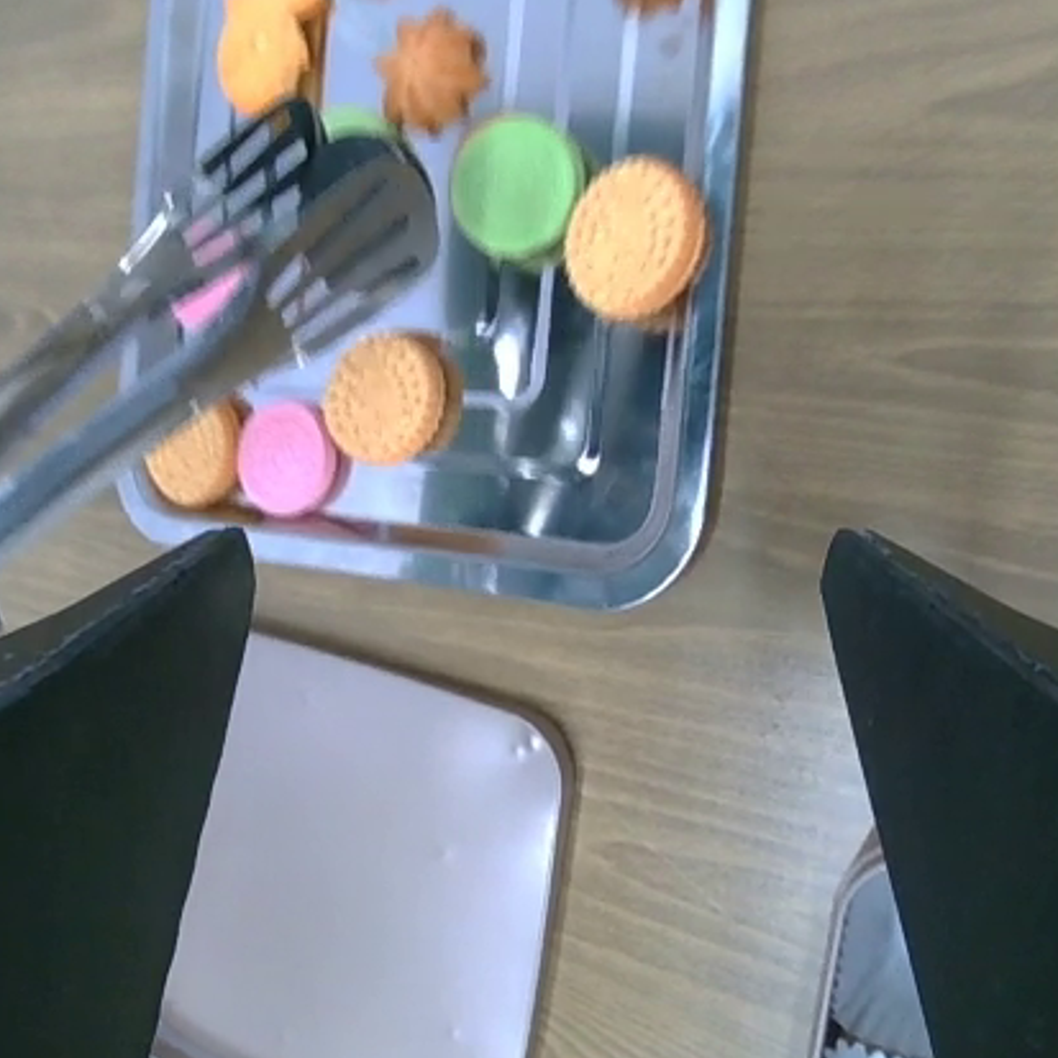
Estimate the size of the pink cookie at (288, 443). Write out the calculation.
Real span: about 4.2 cm
Opposite edges: (288, 403), (288, 516)
Apparent span = 516 - 403 = 113 px
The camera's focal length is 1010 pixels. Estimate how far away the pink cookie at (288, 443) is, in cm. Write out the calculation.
Depth = focal length * real span / apparent span = 1010 * 4.2 / 113 = 37.5 cm
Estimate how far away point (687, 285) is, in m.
0.301
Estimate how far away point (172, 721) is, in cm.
12.1
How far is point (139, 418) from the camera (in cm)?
24.3
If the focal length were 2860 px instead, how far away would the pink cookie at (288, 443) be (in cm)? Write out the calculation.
Depth = focal length * real span / apparent span = 2860 * 4.2 / 113 = 106.3 cm
